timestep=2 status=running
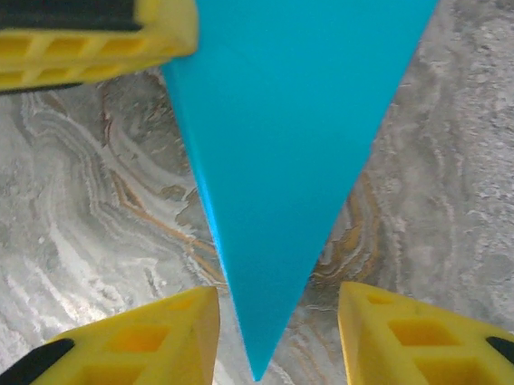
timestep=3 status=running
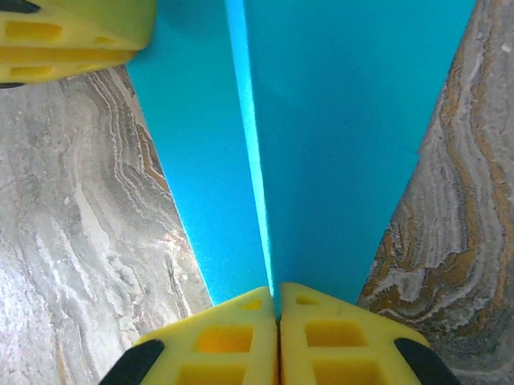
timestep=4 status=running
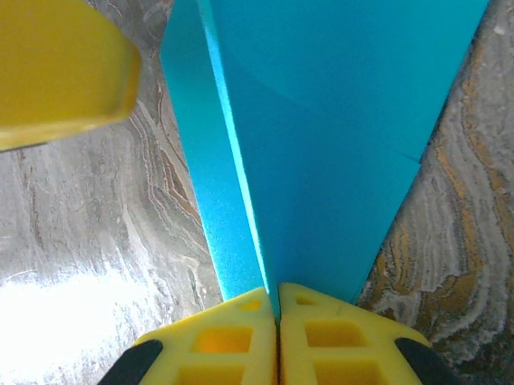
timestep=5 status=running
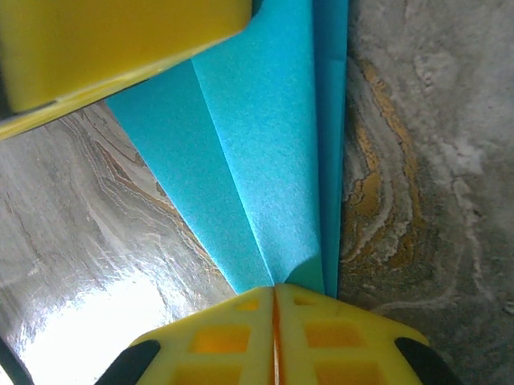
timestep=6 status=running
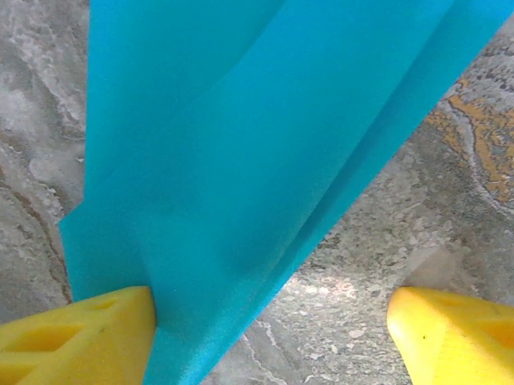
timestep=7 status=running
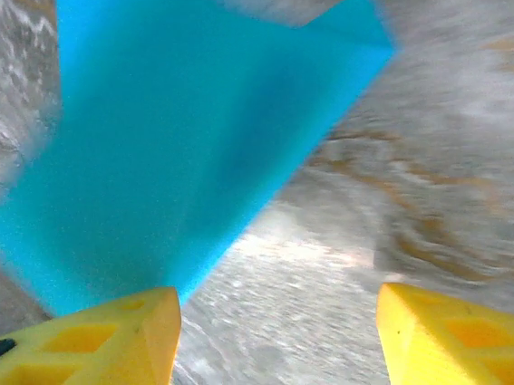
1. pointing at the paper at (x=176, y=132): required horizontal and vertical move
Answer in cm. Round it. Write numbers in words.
left: three centimetres; up: four centimetres
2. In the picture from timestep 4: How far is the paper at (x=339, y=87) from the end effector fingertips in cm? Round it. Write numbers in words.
six centimetres
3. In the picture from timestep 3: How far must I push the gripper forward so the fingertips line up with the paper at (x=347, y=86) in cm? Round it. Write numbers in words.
two centimetres
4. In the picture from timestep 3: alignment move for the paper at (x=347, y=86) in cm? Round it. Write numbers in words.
right: two centimetres; up: five centimetres
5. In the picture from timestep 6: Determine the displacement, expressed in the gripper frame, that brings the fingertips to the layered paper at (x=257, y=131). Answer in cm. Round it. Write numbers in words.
left: one centimetre; up: five centimetres; forward: zero centimetres
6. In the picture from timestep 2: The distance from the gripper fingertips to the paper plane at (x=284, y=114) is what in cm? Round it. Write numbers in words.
seven centimetres
